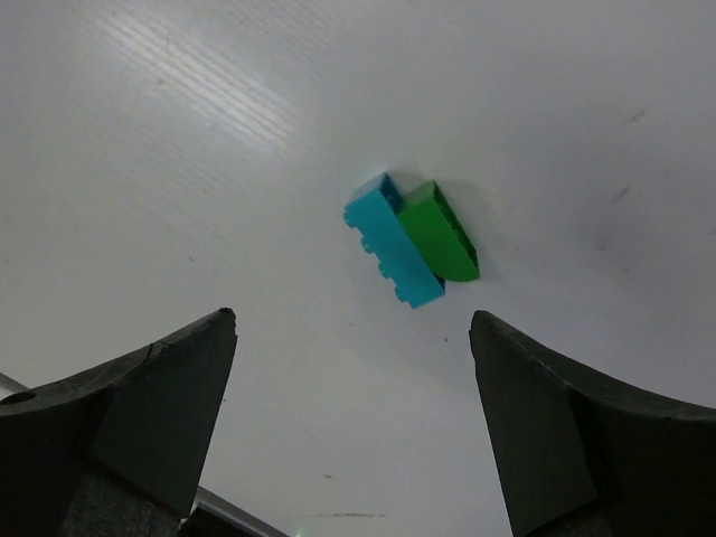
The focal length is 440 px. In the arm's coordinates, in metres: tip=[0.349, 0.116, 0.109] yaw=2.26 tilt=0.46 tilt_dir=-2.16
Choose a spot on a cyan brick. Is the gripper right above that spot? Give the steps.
Cyan brick: at (392, 255)
Going straight down, the gripper lands at: (378, 242)
Gap right in the picture ≈ 0.006 m
Gap up in the picture ≈ -0.006 m
Picture right, in the arm's axes = (cos(yaw), sin(yaw)) = (cos(2.26), sin(2.26)) = (-0.636, 0.772)
Picture up, in the arm's axes = (-sin(yaw), cos(yaw)) = (-0.772, -0.636)
Move = gap right × picture right + gap up × picture up = 0.006 × (-0.636, 0.772) + (-0.006) × (-0.772, -0.636) = (0.001, 0.008) m
Target = tip + move = (0.349, 0.116) + (0.001, 0.008) = (0.350, 0.124) m
Distance to move = √(0.001² + 0.008²) = 0.008 m
Lined up (within 0.02 m)? 0.008 < 0.02, so yes
